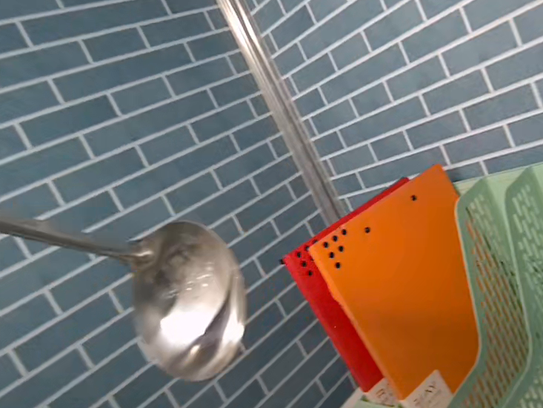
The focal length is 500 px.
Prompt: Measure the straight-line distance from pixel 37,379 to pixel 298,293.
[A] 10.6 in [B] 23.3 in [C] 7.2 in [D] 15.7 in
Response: [D] 15.7 in

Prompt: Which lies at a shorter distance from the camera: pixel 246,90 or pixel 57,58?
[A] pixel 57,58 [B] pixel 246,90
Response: [A] pixel 57,58

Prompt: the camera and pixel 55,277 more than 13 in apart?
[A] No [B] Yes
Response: [B] Yes

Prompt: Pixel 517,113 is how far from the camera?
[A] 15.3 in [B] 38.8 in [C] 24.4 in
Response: [C] 24.4 in

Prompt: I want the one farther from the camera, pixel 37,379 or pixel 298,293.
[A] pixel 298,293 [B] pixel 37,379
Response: [A] pixel 298,293

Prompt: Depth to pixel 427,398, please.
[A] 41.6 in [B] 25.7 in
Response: [B] 25.7 in

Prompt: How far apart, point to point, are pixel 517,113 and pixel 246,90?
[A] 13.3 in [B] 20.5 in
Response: [B] 20.5 in

